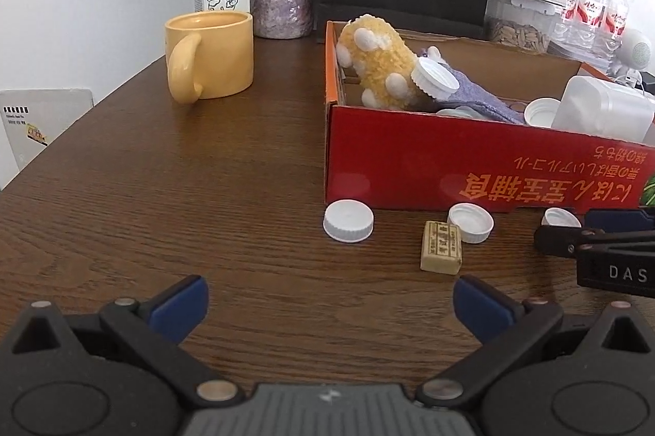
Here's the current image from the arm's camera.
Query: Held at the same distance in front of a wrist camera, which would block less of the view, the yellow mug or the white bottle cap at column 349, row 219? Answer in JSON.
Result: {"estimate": "the white bottle cap"}
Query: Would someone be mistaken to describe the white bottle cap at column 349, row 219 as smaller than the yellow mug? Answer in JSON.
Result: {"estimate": "no"}
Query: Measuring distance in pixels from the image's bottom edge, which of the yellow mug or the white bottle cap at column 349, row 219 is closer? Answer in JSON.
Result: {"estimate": "the white bottle cap"}
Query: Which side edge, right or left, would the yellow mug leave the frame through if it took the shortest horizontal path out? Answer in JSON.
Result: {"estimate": "left"}
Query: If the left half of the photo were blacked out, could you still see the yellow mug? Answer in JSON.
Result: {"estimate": "no"}
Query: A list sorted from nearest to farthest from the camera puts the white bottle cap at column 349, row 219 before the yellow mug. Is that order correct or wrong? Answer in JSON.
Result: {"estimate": "correct"}
